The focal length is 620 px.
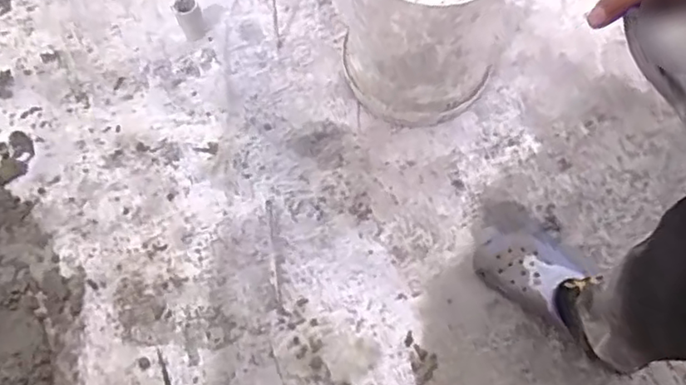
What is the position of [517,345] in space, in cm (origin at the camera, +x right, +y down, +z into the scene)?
(30.3, 26.6, 112.9)

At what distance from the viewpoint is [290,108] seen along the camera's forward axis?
4.222ft

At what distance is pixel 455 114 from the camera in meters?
1.27

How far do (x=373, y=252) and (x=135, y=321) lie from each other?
465 mm

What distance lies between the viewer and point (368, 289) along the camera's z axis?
1167 mm

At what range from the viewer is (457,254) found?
1.18m

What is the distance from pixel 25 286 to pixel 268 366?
0.49m

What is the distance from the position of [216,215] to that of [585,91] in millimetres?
786

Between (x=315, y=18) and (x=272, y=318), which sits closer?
(x=272, y=318)

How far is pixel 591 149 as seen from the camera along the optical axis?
4.125 feet

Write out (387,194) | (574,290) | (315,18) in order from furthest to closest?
1. (315,18)
2. (387,194)
3. (574,290)

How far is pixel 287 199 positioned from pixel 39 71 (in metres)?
0.64

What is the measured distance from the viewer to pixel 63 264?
1.16 metres

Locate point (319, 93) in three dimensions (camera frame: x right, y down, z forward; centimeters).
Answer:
(-5.0, -21.0, 130.2)

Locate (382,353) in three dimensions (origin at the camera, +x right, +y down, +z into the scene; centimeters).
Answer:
(6.9, 28.6, 112.4)

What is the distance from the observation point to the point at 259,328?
3.717 feet

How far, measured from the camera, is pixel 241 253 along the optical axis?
1184 mm

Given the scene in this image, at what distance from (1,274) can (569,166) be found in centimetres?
112.2

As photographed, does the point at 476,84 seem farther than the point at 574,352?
Yes

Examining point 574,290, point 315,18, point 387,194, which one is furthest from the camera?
point 315,18

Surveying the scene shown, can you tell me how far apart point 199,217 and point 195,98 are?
26.6 cm

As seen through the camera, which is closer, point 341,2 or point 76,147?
point 76,147

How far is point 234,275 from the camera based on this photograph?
45.93 inches
